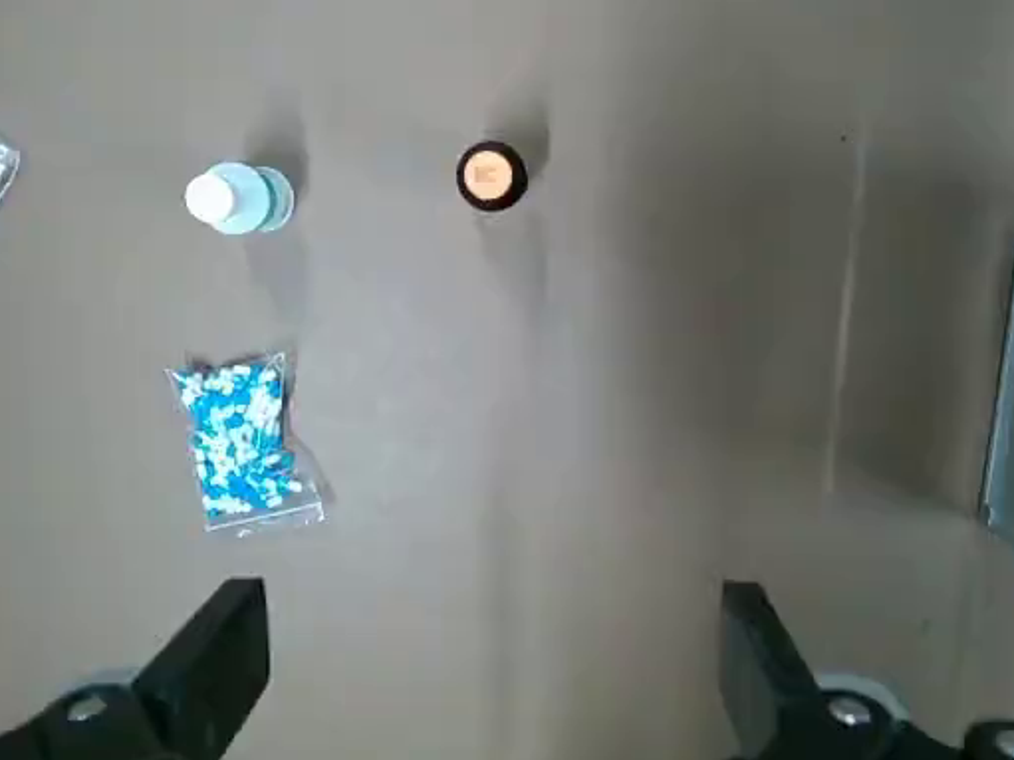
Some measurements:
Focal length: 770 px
Teleop here, how wide is the white bottle at (239, 199) so I can set the jaws?
[a] 44mm
[b] 22mm
[c] 31mm
[d] 15mm
[a]
Find the distance between the pill bag at (254, 483) and the white bottle at (239, 199).
[a] 357mm
[b] 228mm
[b]
Which is closest to the camera between the pill bag at (254, 483) and the white bottle at (239, 199)?
[a] the white bottle
[b] the pill bag
[a]
